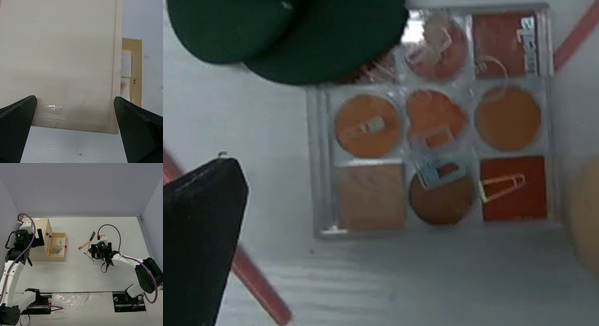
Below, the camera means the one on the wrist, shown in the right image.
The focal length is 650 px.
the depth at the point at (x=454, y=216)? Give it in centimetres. 19.4
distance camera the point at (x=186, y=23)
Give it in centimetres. 18.3
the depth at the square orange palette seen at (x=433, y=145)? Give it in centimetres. 19.1
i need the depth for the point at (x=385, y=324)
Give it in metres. 0.200
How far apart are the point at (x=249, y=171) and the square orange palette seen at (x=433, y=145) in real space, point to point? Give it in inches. 2.1
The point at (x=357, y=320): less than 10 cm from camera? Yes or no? no
